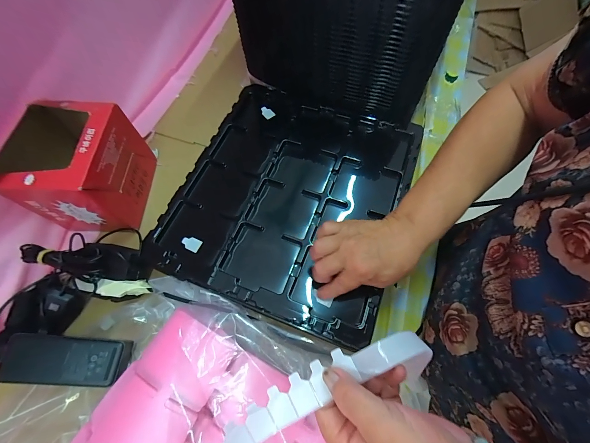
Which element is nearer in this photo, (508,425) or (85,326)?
(508,425)

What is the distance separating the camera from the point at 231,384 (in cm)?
30.9

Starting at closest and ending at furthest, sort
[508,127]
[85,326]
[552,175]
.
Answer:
1. [552,175]
2. [508,127]
3. [85,326]

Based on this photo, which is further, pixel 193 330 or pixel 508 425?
pixel 193 330

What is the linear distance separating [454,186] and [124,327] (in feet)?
1.587

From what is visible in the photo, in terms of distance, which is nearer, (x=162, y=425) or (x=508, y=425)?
(x=508, y=425)

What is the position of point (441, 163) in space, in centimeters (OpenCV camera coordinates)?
(17.1, -6.8, 31.8)

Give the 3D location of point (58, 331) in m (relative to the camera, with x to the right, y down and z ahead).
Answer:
(-0.343, 0.160, 0.394)

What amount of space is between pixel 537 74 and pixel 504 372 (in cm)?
28.1

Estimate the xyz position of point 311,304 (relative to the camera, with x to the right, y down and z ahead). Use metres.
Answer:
(0.022, 0.108, 0.353)

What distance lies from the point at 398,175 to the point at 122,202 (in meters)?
0.435

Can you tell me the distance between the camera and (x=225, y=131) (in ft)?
1.557

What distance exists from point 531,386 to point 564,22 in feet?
7.277

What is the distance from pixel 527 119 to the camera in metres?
0.282

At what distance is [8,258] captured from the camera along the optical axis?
1.242 feet

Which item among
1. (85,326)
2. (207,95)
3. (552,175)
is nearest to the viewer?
(552,175)

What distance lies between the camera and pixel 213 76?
24.18 inches

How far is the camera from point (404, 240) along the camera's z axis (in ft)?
0.998

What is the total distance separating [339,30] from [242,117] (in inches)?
8.11

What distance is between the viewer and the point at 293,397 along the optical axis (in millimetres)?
219

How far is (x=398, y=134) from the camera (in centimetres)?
46.4

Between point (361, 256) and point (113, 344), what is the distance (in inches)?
13.19

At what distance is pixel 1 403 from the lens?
0.320m
